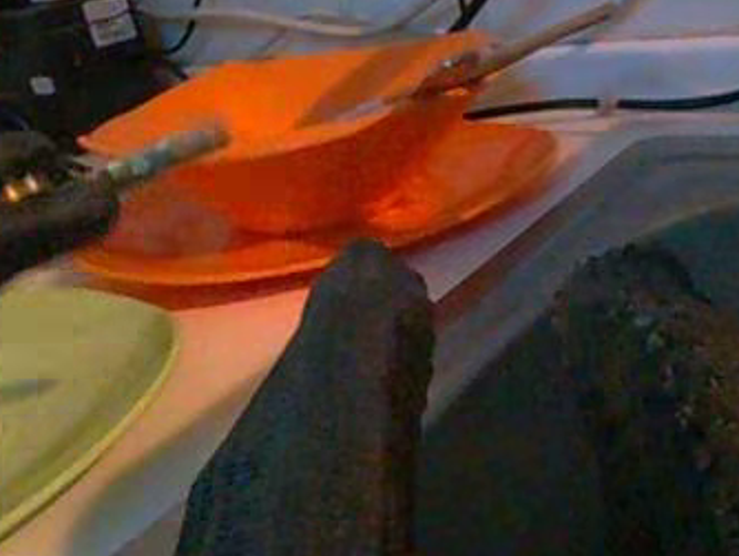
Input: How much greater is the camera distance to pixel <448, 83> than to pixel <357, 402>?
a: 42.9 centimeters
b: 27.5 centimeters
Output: b
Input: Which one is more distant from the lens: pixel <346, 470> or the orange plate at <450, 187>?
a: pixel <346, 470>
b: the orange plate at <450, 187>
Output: b
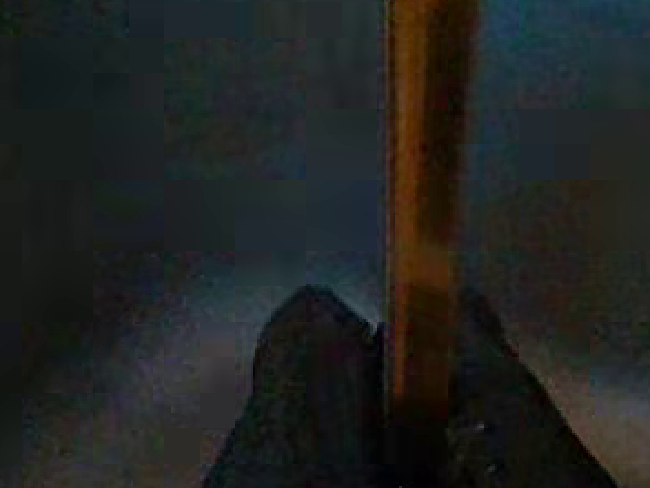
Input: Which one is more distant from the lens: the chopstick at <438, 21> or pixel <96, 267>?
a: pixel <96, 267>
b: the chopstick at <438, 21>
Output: a
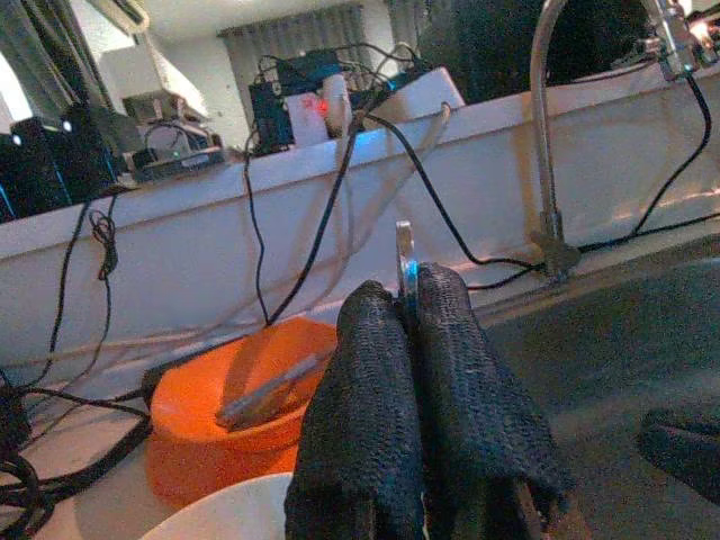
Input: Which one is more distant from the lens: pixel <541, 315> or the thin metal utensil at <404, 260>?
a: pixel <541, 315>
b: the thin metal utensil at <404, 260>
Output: a
